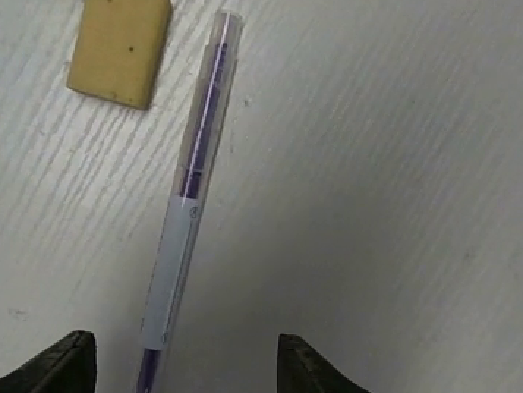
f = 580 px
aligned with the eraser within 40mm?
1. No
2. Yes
1
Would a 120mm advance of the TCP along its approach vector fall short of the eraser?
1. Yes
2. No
2
